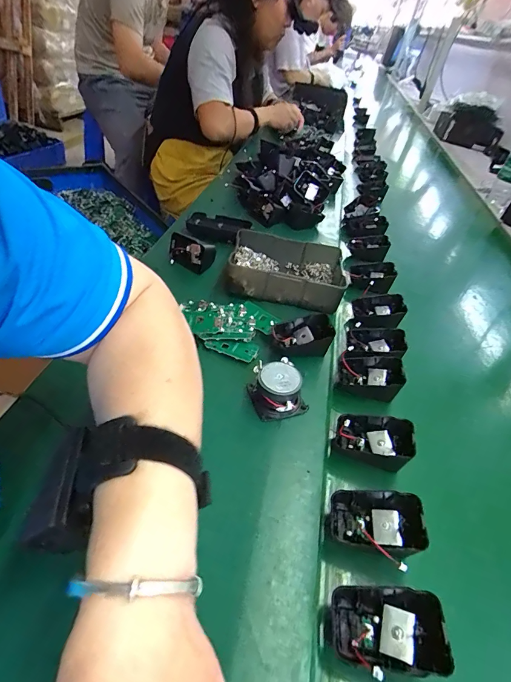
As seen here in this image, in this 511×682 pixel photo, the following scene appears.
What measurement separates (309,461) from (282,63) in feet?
6.363

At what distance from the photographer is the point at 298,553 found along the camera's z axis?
0.928ft

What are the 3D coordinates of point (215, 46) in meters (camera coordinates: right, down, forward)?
(-0.103, -0.751, 0.948)

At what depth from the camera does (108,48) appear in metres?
1.450

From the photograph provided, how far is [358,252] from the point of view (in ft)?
2.173

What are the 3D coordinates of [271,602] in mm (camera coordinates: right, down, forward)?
(11, 181, 258)

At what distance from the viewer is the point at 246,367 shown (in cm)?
42.1

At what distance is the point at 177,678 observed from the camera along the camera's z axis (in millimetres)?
156

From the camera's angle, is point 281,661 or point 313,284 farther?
point 313,284

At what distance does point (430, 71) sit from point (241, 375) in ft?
8.912

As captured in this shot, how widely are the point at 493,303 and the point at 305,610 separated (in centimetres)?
91.3

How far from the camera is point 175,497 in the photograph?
0.655ft

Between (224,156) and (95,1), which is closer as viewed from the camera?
(224,156)

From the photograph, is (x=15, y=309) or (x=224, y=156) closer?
(x=15, y=309)

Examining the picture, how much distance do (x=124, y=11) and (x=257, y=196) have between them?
4.036 ft

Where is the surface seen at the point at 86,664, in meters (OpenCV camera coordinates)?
(-0.068, 0.129, 0.149)

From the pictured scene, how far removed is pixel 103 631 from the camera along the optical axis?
0.155 metres

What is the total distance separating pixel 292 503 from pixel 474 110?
2.199m

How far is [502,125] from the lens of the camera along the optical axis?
63.91 inches

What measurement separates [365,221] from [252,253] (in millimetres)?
287

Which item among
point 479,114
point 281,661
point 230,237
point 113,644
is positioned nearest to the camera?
point 113,644

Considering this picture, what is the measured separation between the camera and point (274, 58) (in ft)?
5.592

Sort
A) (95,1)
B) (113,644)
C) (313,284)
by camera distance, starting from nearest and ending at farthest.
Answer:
(113,644) < (313,284) < (95,1)
